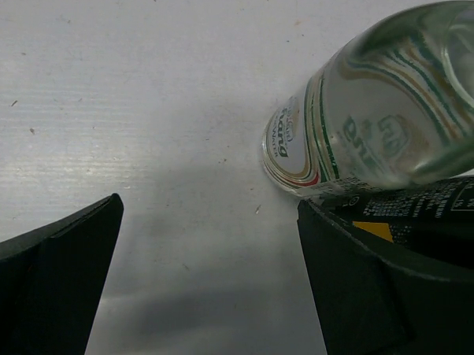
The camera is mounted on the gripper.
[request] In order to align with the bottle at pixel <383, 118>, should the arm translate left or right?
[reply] right
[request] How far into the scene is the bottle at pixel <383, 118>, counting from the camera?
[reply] about 9.9 cm
